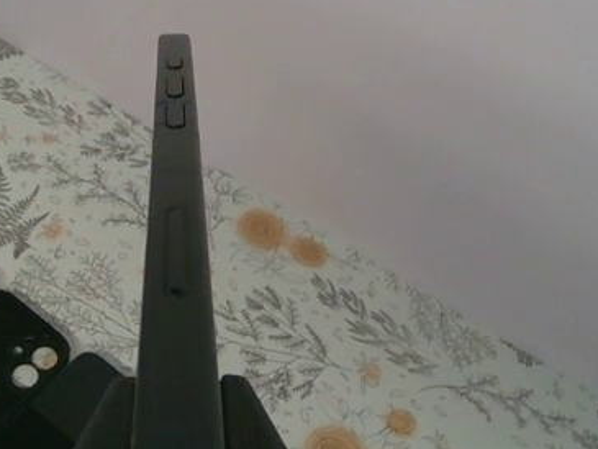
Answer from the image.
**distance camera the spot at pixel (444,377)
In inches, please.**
Its depth is about 20.9 inches.

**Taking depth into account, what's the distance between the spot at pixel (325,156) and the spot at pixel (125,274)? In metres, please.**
Straight line: 0.172 metres.

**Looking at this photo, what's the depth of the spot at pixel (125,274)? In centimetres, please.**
Its depth is about 50.5 centimetres.

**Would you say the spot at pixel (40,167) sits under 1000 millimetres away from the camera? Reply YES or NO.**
YES

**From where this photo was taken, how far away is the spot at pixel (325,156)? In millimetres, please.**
Around 535 millimetres.

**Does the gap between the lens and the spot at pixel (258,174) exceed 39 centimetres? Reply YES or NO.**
YES

